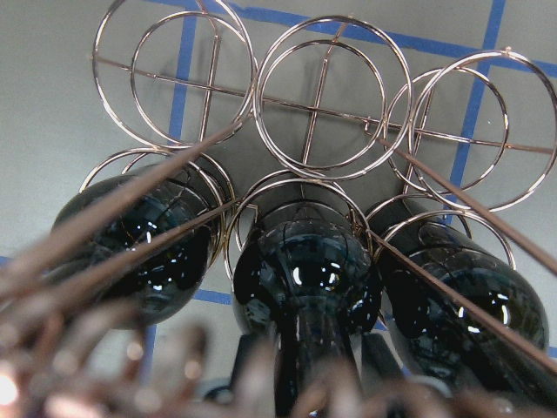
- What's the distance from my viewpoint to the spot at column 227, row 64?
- 32.1 cm.
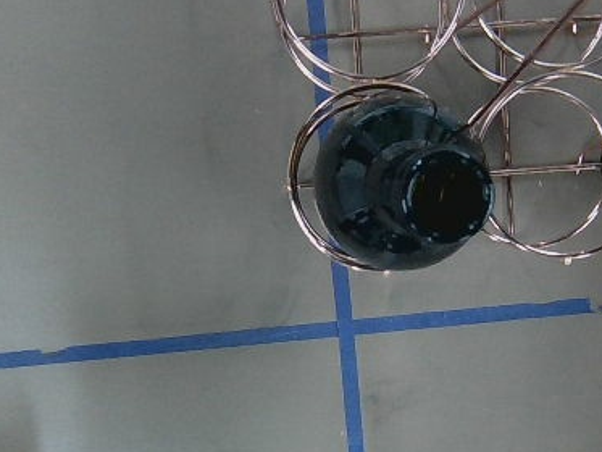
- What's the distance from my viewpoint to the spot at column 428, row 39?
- 45.0 cm.
